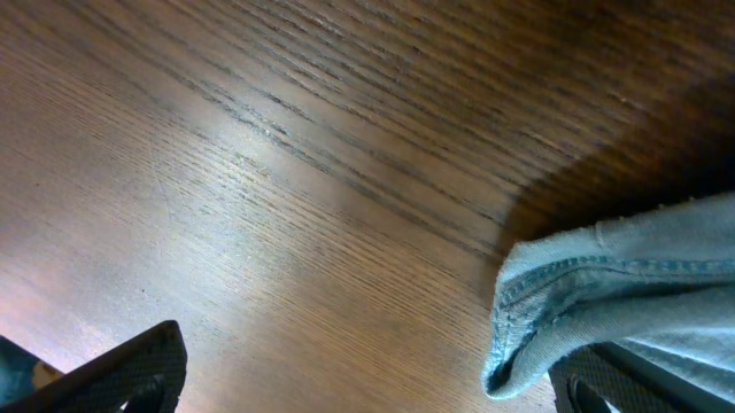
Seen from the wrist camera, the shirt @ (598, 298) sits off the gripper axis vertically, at 1.9 cm up.
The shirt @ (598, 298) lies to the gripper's right.
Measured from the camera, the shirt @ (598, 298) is 8.0 cm away.
